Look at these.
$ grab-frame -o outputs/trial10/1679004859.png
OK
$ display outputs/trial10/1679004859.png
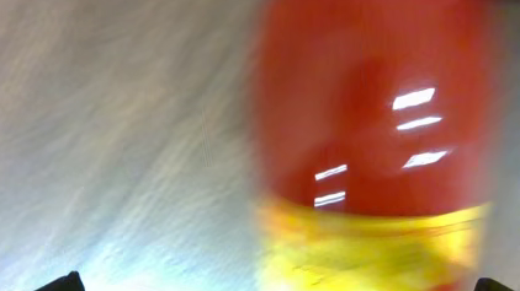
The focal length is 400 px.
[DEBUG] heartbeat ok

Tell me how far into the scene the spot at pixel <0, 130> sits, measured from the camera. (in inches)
Around 6.3 inches
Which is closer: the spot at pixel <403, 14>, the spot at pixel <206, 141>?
The spot at pixel <403, 14>
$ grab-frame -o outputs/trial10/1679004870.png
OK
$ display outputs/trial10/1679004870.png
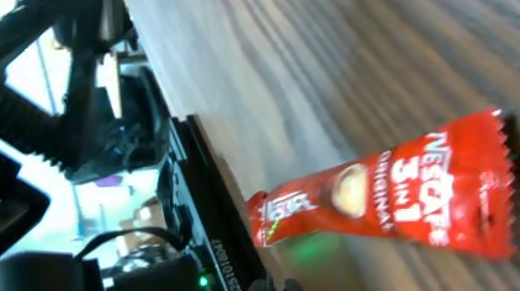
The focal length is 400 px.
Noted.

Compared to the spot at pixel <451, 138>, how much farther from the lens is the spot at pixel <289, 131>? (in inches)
Around 3.6 inches
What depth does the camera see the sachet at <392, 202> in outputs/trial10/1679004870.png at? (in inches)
Around 4.3 inches
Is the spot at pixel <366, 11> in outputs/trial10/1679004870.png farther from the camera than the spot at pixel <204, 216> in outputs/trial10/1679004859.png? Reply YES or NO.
NO
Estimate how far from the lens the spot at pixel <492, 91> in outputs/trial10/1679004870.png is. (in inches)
Around 3.6 inches
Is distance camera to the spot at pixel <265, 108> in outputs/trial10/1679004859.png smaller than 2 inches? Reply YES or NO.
NO
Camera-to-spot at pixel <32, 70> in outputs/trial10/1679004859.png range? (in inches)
Around 6.1 inches
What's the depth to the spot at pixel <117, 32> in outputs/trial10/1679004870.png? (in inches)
Around 64.5 inches
